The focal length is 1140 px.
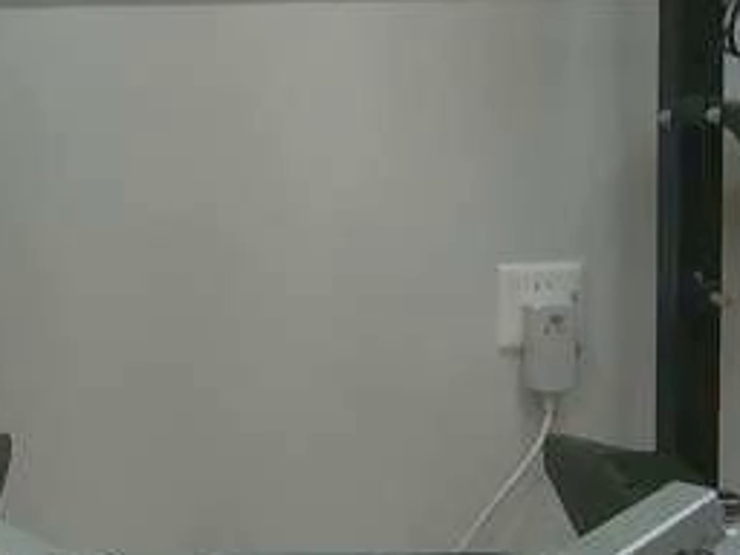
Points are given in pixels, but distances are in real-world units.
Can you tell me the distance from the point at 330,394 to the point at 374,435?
5.9cm

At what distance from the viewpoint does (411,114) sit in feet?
3.59

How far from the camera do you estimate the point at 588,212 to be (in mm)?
1146

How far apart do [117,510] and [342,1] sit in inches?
20.85

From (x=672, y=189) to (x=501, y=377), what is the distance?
256 millimetres

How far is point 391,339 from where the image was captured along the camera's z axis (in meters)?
1.12

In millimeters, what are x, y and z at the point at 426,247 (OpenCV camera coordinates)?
(51, -31, 1116)

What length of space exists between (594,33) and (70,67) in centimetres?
50.2

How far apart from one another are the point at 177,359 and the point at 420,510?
28.2 centimetres

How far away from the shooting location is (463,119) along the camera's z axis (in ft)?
3.63

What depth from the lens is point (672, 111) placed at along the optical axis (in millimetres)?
1002

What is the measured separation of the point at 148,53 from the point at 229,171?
13.4 centimetres

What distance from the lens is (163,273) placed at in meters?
1.07

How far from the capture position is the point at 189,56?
104.2cm

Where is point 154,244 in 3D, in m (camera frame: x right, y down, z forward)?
(-0.204, -0.032, 1.061)

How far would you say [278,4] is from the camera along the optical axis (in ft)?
3.45

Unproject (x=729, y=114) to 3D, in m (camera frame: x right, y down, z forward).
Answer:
(0.279, -0.130, 0.930)

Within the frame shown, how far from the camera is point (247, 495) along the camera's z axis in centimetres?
111.3
